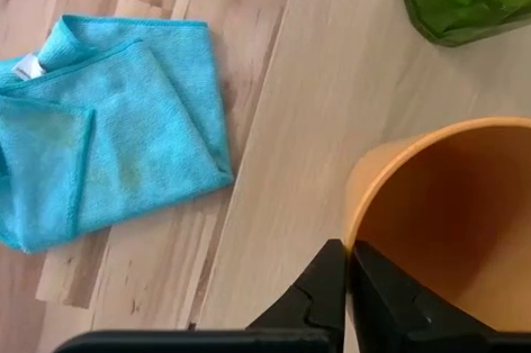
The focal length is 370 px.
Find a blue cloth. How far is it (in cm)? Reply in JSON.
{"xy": [81, 132], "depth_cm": 30.0}
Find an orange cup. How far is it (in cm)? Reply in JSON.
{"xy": [497, 233], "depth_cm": 15.1}
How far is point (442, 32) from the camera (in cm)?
20.5
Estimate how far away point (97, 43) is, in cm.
30.1
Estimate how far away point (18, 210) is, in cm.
28.9
